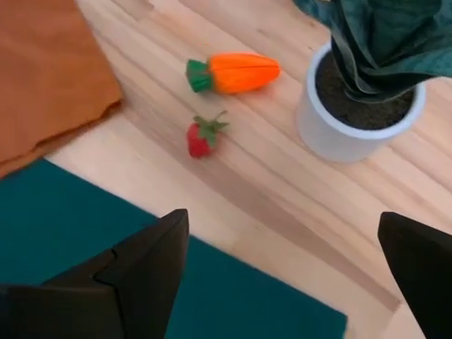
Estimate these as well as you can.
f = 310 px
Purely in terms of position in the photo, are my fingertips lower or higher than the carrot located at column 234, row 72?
Lower.
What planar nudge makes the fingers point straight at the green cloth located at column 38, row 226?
Left 21.5 cm and down 9.5 cm.
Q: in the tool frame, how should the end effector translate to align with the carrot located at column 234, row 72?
Left 2.7 cm and up 4.1 cm.
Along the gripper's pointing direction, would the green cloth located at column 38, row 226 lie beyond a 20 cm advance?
Nope.
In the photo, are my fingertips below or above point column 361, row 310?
Above.
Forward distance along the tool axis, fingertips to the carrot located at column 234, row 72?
Around 21.3 cm.
